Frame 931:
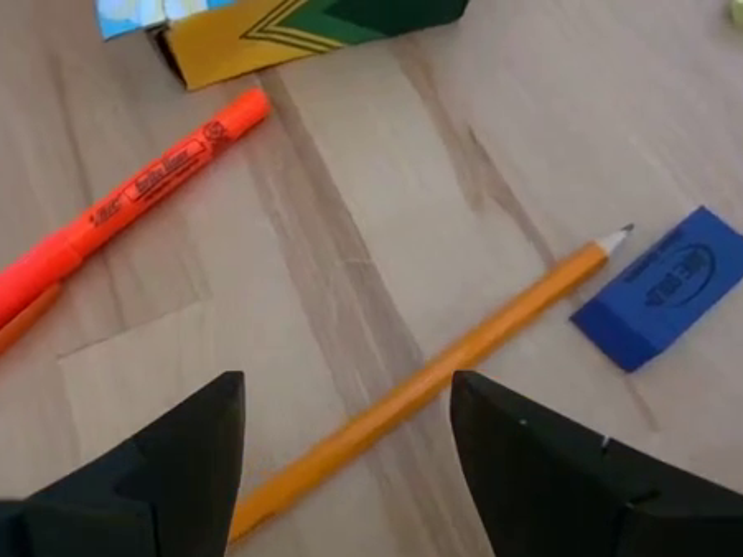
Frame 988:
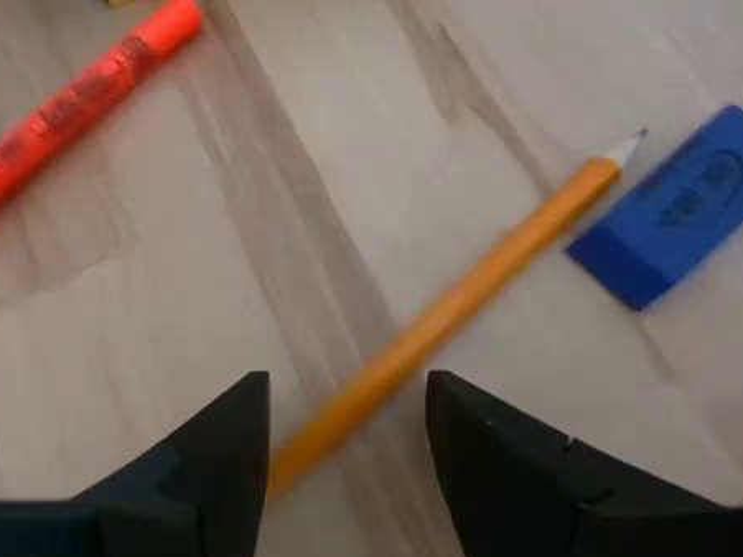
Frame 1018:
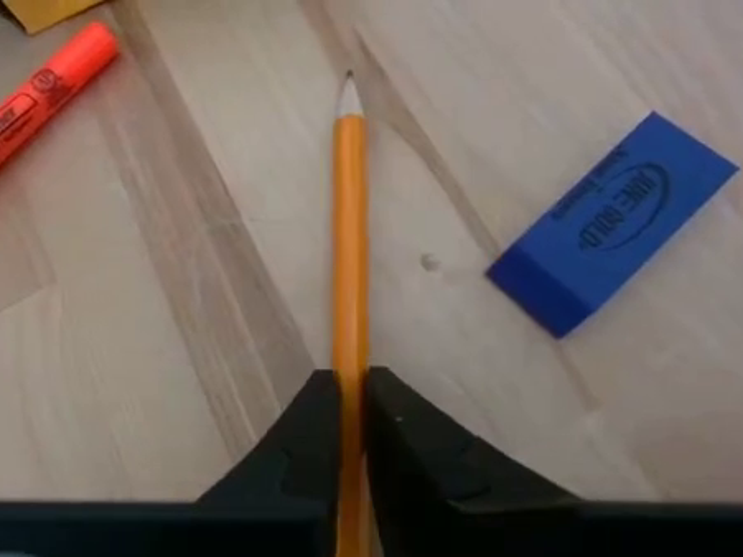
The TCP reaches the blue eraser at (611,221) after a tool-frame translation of 0.047 metres to the right, 0.035 metres up and 0.001 metres back.
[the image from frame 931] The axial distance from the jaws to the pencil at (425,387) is 0.025 metres.
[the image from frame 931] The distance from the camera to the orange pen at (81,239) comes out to 0.153 metres.
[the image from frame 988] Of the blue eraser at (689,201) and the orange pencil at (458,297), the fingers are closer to the orange pencil.
